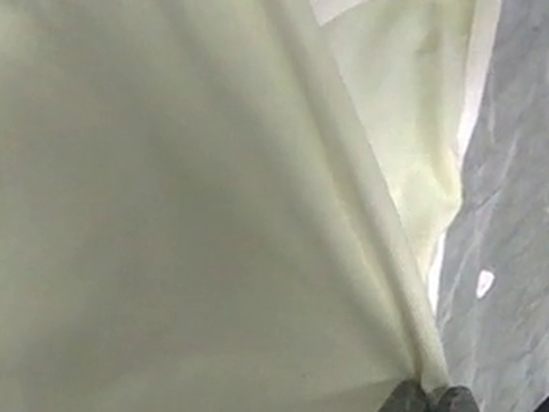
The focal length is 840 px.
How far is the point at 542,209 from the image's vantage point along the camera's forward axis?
1.007 ft

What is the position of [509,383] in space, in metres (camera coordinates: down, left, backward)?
(0.069, -0.091, -0.313)

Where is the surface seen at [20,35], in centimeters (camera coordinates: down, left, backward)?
(-3.0, 4.5, -17.2)

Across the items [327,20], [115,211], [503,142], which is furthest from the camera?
[503,142]

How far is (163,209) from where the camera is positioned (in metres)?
0.183

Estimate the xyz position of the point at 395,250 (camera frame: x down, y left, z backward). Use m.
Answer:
(0.008, -0.023, -0.159)

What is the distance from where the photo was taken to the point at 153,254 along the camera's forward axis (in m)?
0.187

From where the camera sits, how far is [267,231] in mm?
173

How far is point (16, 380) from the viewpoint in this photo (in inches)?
7.51

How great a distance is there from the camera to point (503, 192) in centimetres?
29.1

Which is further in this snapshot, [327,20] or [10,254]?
[327,20]

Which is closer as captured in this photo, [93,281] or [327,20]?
[93,281]

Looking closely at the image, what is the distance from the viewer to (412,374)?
159mm

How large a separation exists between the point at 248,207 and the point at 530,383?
19.7 centimetres

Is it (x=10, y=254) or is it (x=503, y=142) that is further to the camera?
(x=503, y=142)

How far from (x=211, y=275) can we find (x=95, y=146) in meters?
0.034

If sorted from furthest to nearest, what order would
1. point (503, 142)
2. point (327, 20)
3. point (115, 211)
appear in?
point (503, 142), point (327, 20), point (115, 211)

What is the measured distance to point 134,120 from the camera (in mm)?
174

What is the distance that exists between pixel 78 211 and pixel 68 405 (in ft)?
0.146

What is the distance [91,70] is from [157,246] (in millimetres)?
38

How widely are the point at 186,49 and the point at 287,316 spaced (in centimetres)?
5.8

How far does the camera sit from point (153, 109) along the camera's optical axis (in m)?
0.171

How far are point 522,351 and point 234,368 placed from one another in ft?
0.531
